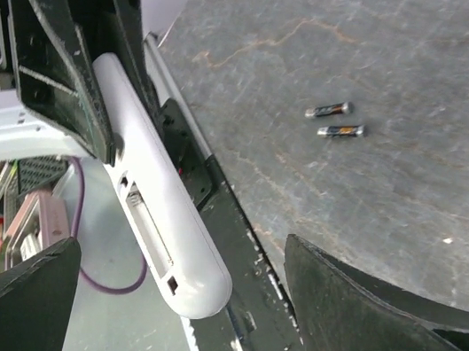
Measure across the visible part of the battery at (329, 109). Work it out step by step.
Physical size ≈ 4.3 cm
Endpoints: (305, 113), (352, 107)
Size in the image = √((352 − 305)² + (113 − 107)²) = 47 px
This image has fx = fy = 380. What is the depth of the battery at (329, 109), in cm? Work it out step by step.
Distance = focal length × physical size / size in the image = 380 × 4.3 / 47 = 34.8 cm
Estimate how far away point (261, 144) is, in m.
0.404
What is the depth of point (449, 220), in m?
0.251
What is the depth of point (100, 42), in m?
0.208
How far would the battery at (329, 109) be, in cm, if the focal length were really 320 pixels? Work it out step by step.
Distance = focal length × physical size / size in the image = 320 × 4.3 / 47 = 29.3 cm
